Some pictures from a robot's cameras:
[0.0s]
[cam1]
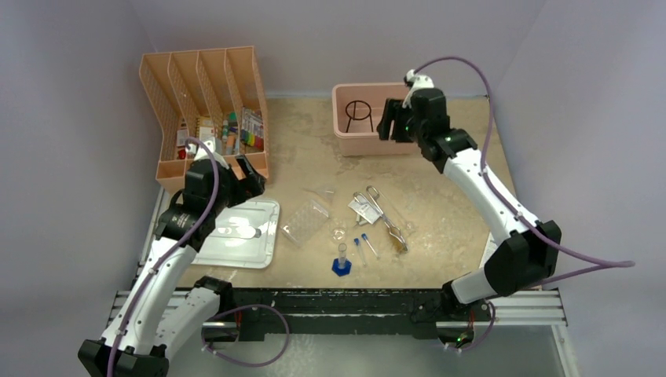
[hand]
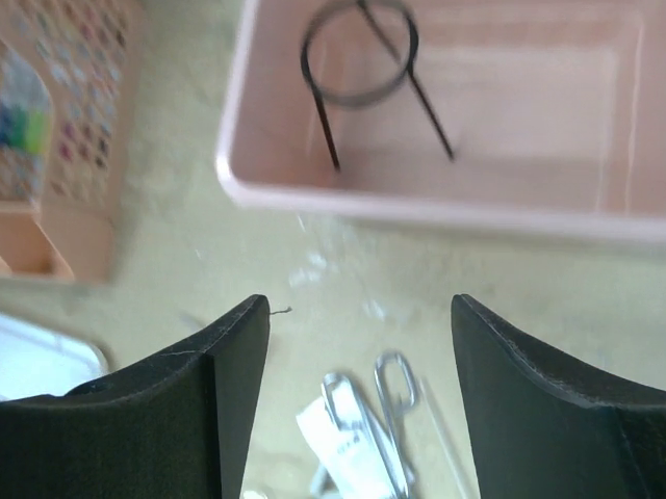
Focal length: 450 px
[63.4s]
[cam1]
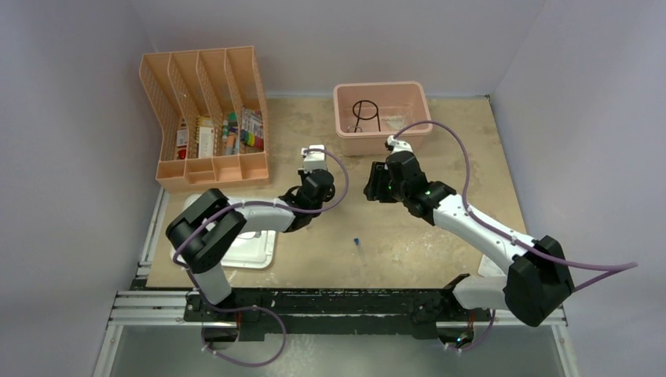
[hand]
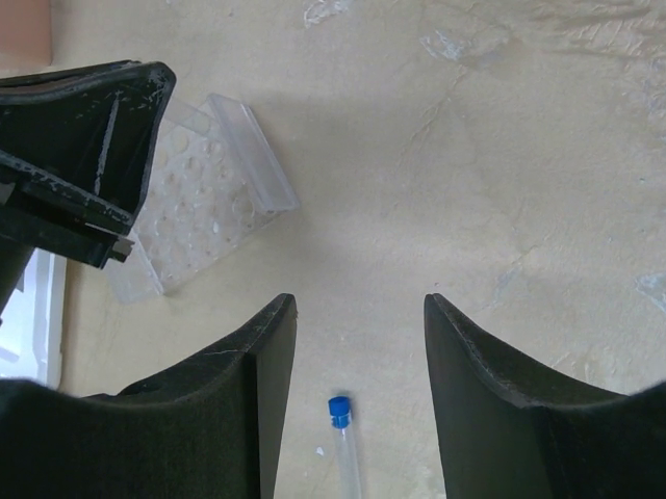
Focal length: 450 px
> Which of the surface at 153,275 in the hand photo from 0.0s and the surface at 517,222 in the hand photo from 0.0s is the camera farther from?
the surface at 153,275 in the hand photo from 0.0s
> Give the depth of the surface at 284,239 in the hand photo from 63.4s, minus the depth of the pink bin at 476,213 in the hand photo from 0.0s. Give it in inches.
2.0 inches
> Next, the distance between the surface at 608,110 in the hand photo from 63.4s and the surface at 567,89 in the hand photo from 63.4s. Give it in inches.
0.9 inches
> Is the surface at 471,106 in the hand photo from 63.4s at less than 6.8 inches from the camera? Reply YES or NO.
NO
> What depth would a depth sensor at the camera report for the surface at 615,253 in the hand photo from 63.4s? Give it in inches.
8.7 inches
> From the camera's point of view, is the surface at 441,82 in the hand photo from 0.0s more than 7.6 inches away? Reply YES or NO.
YES
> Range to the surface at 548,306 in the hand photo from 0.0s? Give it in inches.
14.0 inches
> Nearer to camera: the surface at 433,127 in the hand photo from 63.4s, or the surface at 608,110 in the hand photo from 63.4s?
the surface at 608,110 in the hand photo from 63.4s
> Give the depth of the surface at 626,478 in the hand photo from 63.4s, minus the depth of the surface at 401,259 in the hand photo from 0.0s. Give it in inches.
-14.2 inches
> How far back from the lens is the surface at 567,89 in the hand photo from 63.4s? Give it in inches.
8.7 inches
